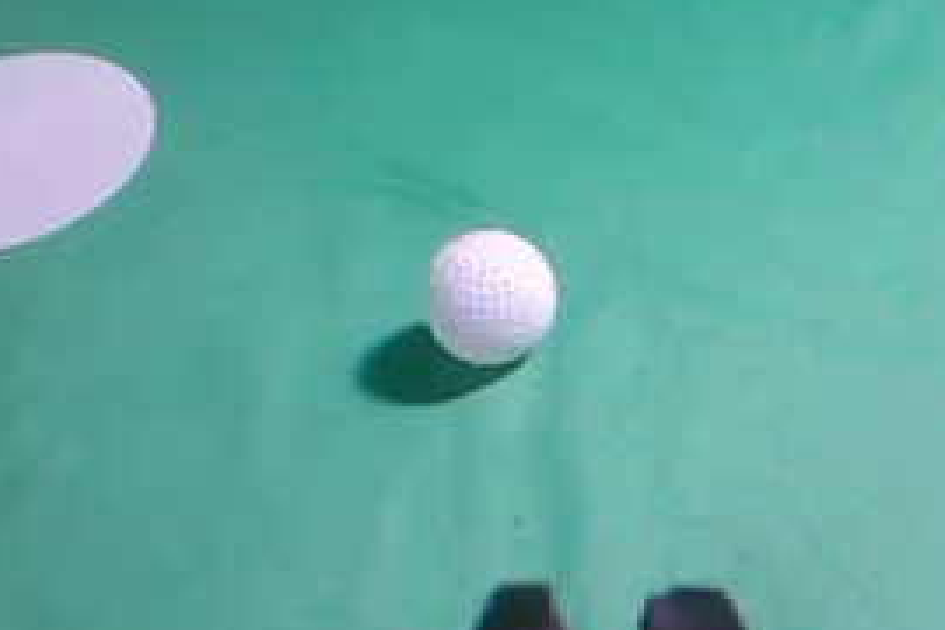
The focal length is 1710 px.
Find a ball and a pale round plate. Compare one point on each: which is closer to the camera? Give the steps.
Ball: at (495, 288), depth ≈ 50.0 cm
Pale round plate: at (12, 148), depth ≈ 68.4 cm
Compare the depths: 50.0 < 68.4
Closer: ball
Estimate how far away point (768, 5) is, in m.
0.66
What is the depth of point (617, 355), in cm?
51.7
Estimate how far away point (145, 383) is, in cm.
55.6
